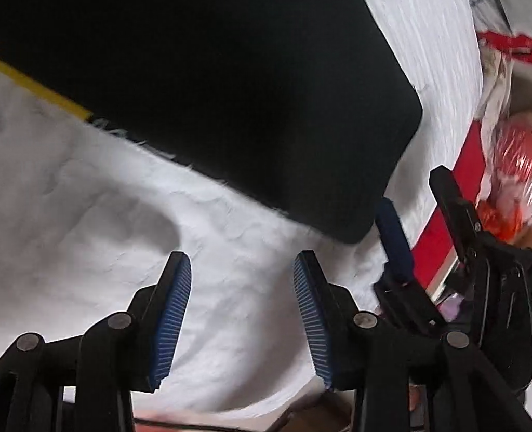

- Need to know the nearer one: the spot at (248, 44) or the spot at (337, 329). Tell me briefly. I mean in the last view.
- It looks like the spot at (337, 329) is nearer.
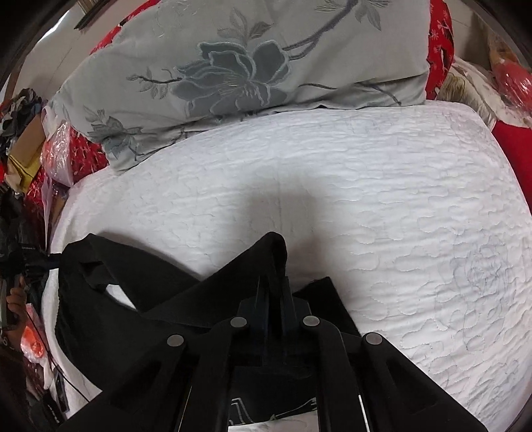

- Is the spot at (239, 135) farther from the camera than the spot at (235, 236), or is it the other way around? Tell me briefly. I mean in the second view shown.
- The spot at (239, 135).
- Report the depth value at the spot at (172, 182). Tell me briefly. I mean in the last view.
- The depth is 256 millimeters.
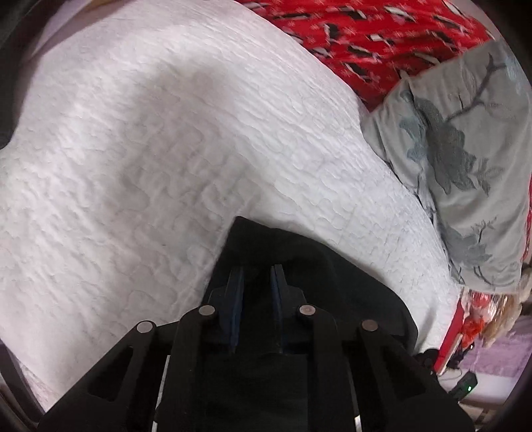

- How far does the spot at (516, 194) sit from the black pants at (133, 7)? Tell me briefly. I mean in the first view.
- Just about 874 millimeters.
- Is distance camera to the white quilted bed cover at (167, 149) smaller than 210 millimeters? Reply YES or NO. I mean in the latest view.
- YES
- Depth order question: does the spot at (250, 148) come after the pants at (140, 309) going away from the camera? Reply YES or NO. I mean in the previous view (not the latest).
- YES
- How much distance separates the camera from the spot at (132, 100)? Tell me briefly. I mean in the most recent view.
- Its depth is about 125 millimeters.
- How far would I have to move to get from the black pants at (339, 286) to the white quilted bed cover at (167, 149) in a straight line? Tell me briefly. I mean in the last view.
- Straight line: 181 millimeters.
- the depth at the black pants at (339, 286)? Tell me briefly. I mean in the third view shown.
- Looks like 165 millimeters.
